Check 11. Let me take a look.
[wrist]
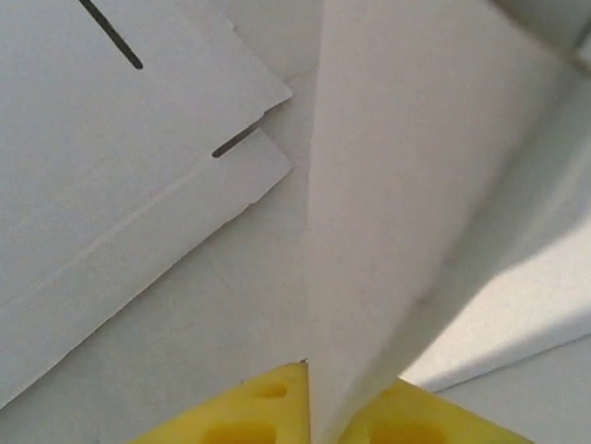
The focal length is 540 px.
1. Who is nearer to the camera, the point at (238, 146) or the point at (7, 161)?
The point at (7, 161).
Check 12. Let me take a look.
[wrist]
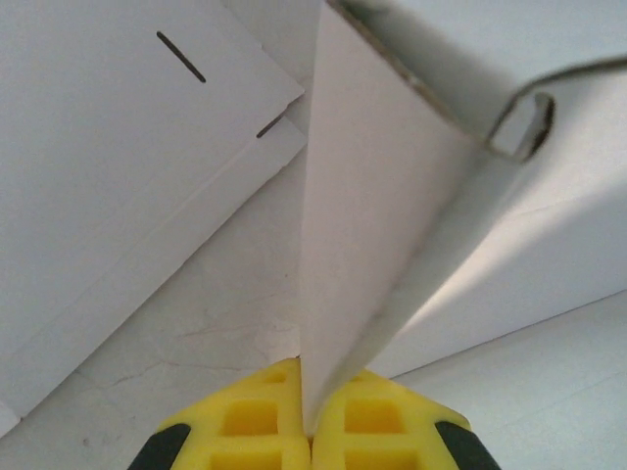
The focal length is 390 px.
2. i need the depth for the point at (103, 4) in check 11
21.6 cm.
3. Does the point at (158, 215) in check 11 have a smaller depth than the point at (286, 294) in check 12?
Yep.
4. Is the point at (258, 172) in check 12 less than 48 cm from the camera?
Yep.
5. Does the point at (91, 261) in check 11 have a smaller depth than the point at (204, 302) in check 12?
Yep.
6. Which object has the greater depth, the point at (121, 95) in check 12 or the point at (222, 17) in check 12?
The point at (222, 17) in check 12.
